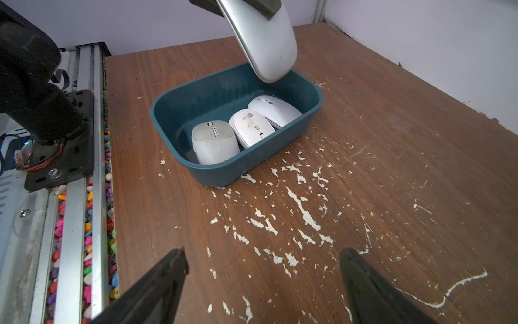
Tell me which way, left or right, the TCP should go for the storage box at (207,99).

Left.

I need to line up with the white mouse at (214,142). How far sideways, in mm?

Left by 62mm.

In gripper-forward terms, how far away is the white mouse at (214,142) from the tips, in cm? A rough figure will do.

17cm.

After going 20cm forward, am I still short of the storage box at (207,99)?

Yes.

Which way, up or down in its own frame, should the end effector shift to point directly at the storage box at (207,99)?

Up.

